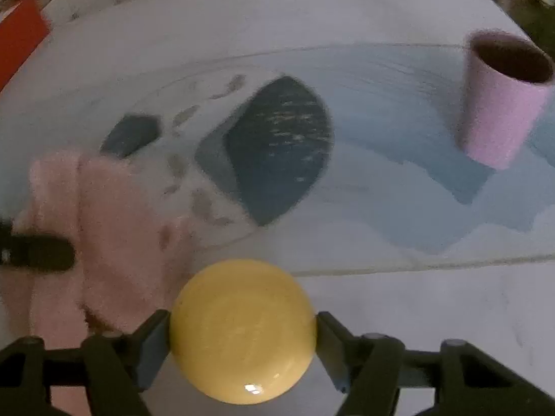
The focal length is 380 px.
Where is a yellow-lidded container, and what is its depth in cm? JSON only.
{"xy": [242, 331], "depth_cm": 12.1}
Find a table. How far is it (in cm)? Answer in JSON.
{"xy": [481, 316], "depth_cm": 21.9}
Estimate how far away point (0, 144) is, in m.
0.47
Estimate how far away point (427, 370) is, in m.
0.08
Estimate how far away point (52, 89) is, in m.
0.52
